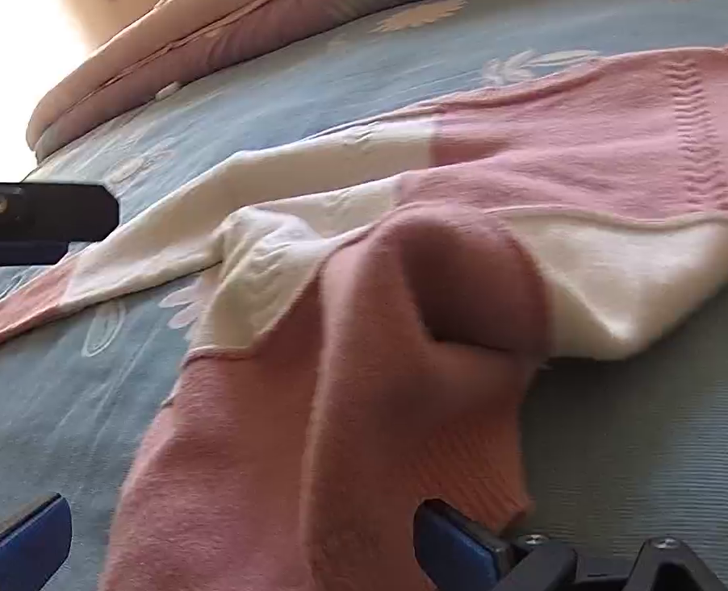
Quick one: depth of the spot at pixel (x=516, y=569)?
8.2 cm
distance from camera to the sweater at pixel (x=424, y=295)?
20.0 cm
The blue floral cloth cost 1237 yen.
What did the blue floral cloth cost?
The blue floral cloth cost 1237 yen.
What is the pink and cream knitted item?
A sweater
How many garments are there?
There is one garment.
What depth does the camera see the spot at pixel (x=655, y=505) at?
17.0 cm
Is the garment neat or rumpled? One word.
Rumpled
